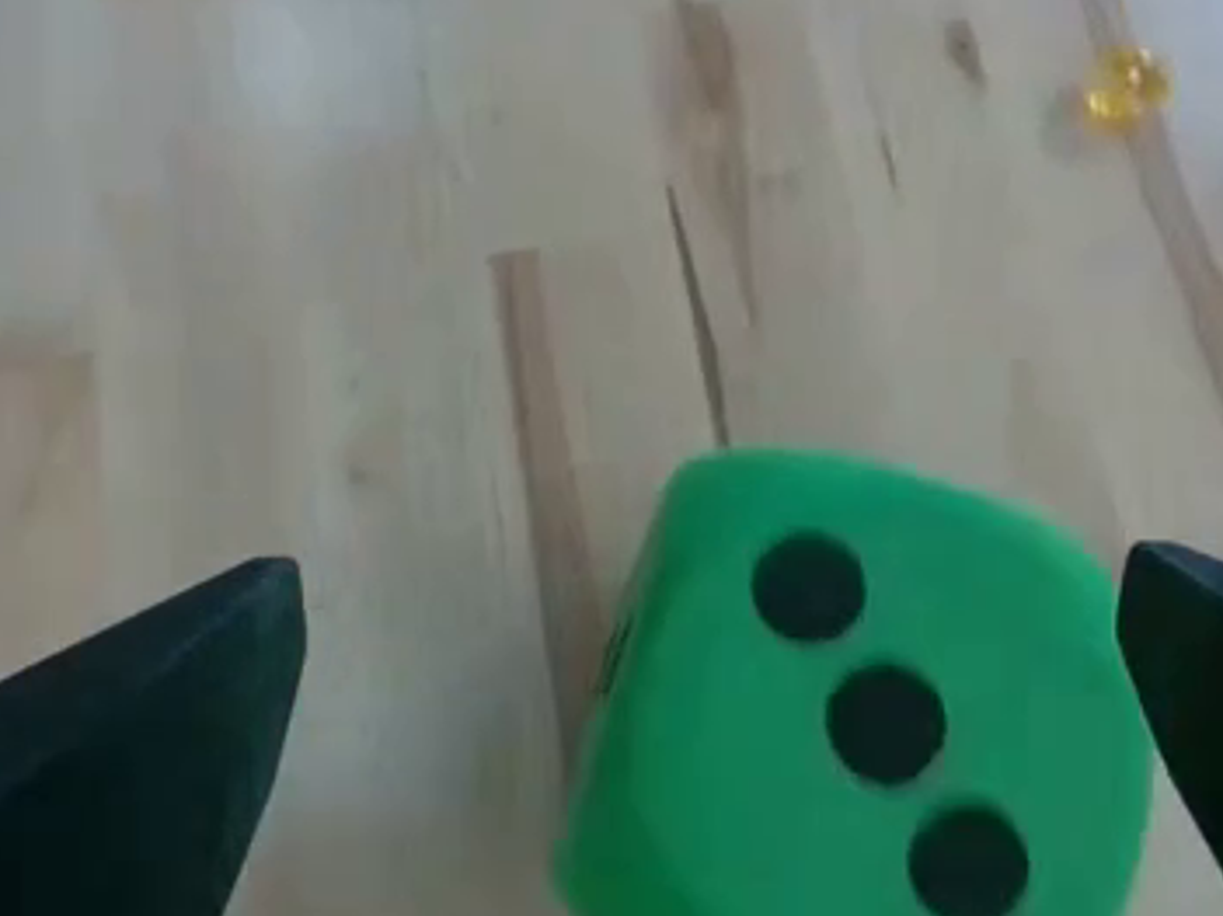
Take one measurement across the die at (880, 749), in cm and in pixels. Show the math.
Real span: about 7.8 cm
Edges: (607, 665), (1140, 829)
Span in pixels = sqrt((1140 - 607)^2 + (829 - 665)^2) = 558 px
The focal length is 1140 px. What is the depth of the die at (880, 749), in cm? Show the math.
Depth = focal length * real span / span in pixels = 1140 * 7.8 / 558 = 15.9 cm
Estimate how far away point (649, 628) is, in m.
0.164
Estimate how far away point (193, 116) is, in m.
0.267
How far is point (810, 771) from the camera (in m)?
0.157
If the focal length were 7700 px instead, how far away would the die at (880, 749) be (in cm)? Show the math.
Depth = focal length * real span / span in pixels = 7700 * 7.8 / 558 = 107.6 cm
